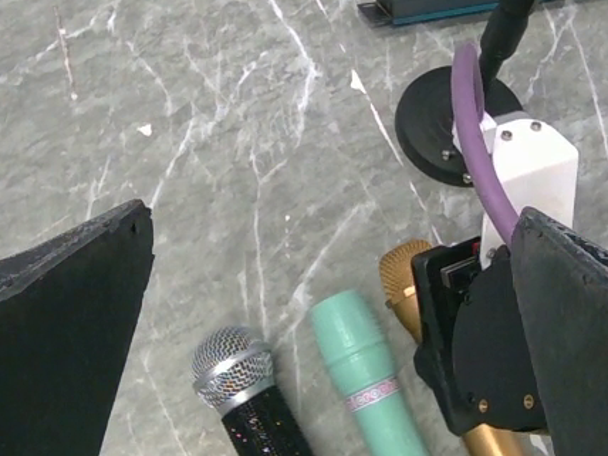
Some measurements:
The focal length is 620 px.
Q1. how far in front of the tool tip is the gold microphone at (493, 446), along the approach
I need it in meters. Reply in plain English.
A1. The along-axis distance from the fingertips to the gold microphone at (493, 446) works out to 0.012 m.

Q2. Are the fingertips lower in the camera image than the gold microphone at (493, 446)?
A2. No.

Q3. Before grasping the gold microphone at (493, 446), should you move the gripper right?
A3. Yes

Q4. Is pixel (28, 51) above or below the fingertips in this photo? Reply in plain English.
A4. In the photo, pixel (28, 51) is above the fingertips.

